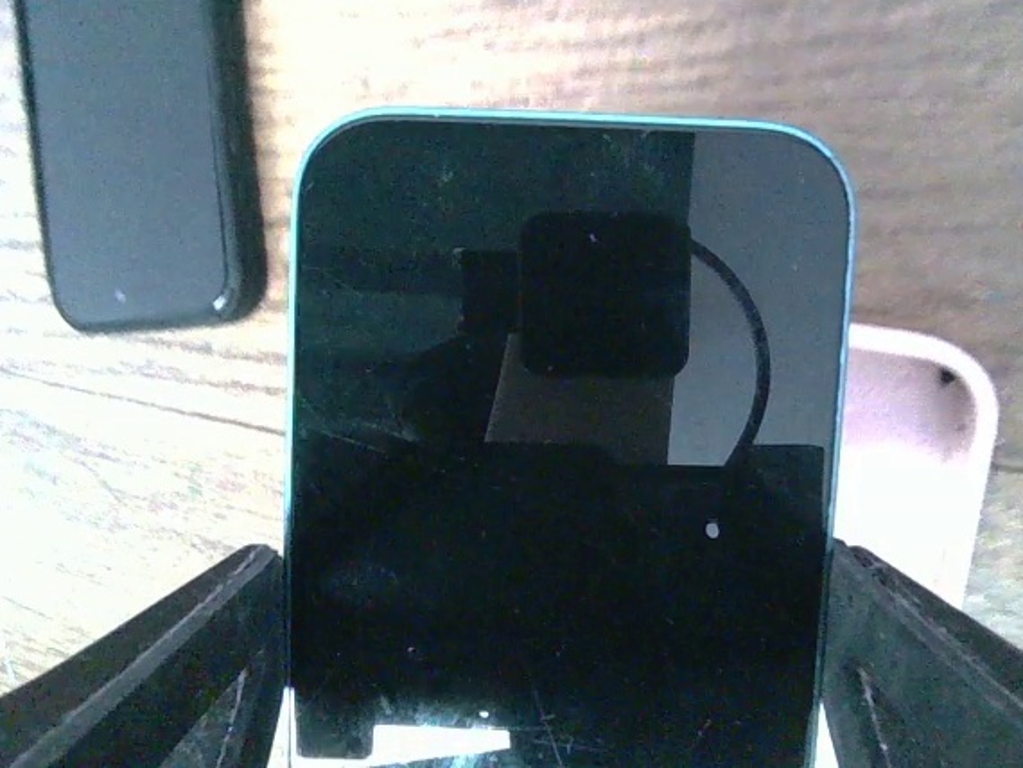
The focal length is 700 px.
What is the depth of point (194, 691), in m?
0.07
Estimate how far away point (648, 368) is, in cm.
8.8
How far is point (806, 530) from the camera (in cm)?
8.8
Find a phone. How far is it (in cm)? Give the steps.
Pixel: (571, 323)
Edges: (292, 436), (836, 445)
Size in the image = √((836 - 292)² + (445 - 436)²) = 544 px
True size ≈ 6.9 cm
Depth = focal length · true size / size in the image = 700 · 6.9 / 544 = 8.9 cm
